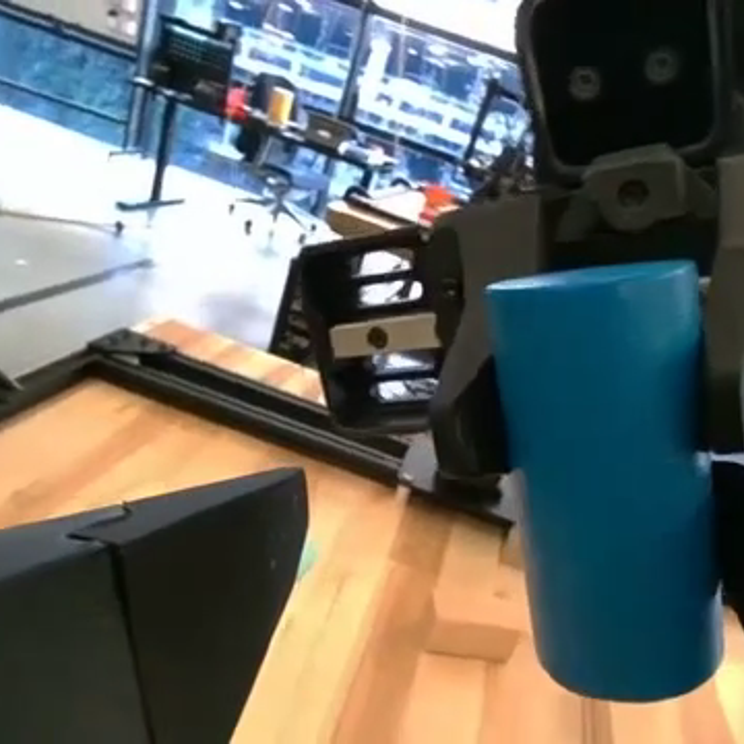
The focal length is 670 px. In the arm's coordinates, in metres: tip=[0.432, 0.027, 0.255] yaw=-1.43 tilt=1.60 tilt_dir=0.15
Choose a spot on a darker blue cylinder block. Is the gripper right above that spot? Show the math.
Darker blue cylinder block: pixel (602, 476)
Spot straight below the gripper: (502, 495)
Offset right in the image ≈ 0.007 m
Offset up in the image ≈ -0.017 m, ignoring height (the point only appears above the landing spot because of the viewpoint)
Image right, in the arm's axes = (cos(yaw), sin(yaw)) = (cos(-1.43), sin(-1.43)) = (0.140, -0.990)
Image up, in the arm's axes = (-sin(yaw), cos(yaw)) = (0.990, 0.140)
Move = offset right × image right + offset up × image up = 0.007 × (0.140, -0.990) + (-0.017) × (0.990, 0.140) = (-0.016, -0.009) m
Goal = tip + move = (0.432, 0.027) + (-0.016, -0.009) = (0.416, 0.018) m
Length of the move = √((-0.016)² + (-0.009)²) = 0.018 m
Lined up (within 0.02 m)? 0.018 < 0.02, so yes
